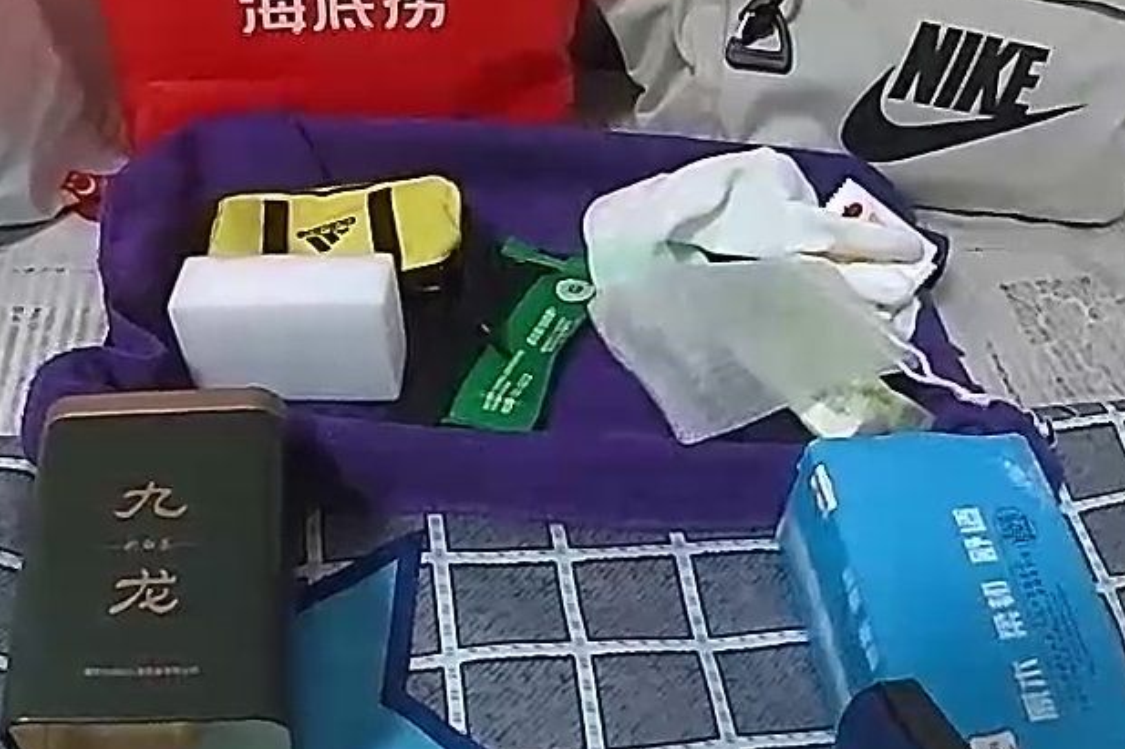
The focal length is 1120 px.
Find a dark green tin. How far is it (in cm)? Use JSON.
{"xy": [159, 600], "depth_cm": 29.9}
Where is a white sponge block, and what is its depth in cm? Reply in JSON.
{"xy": [290, 330], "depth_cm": 40.5}
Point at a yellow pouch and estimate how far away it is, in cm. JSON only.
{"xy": [336, 221], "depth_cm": 48.4}
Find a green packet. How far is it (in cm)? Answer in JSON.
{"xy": [515, 363], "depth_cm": 44.2}
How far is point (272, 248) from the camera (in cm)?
46.7
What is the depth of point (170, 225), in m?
0.470
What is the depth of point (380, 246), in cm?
46.8
